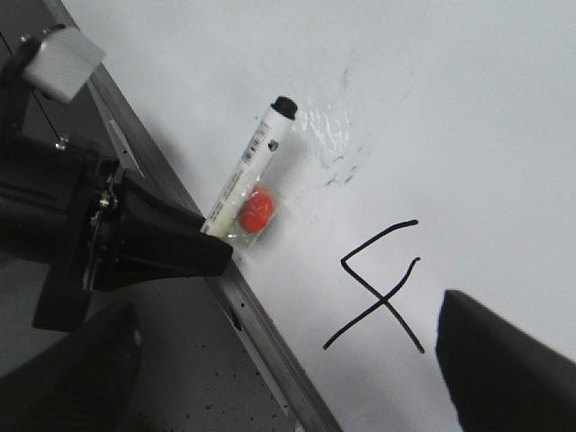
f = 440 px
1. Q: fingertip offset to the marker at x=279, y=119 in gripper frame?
left 5 mm, then up 30 mm, then forward 152 mm
